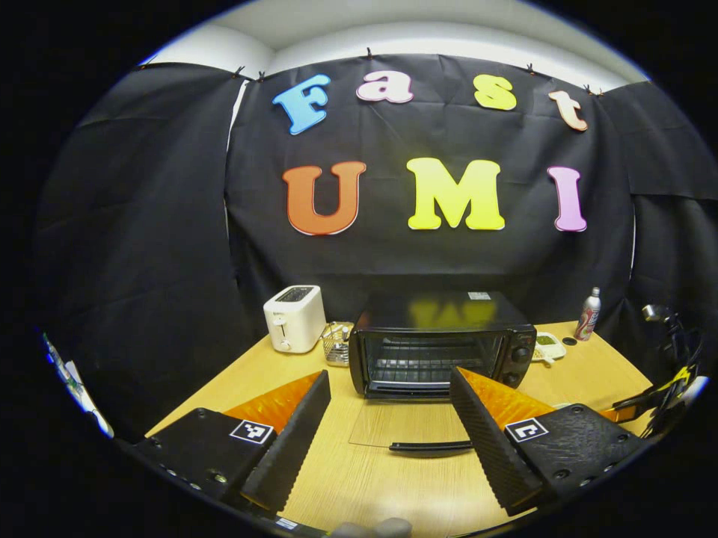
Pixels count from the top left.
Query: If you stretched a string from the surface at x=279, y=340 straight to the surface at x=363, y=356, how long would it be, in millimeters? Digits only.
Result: 285
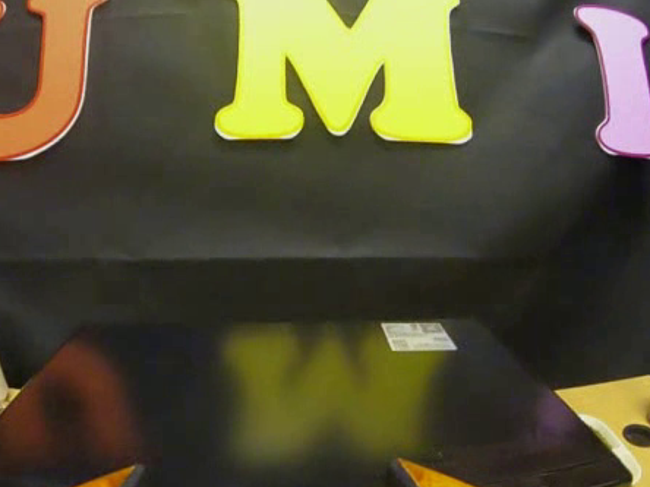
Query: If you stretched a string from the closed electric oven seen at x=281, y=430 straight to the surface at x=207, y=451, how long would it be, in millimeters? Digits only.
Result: 36
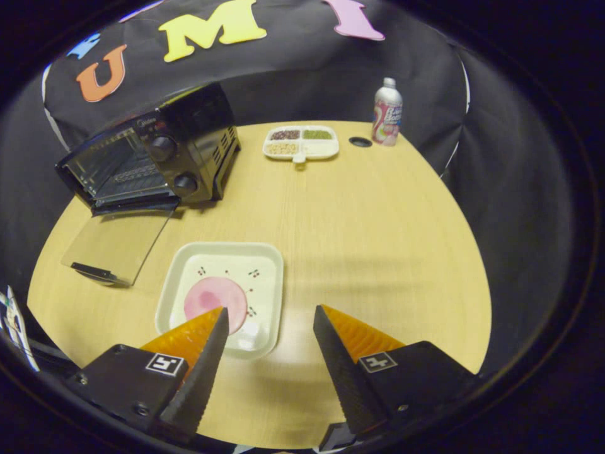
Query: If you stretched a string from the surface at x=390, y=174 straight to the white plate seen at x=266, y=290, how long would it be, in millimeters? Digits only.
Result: 300
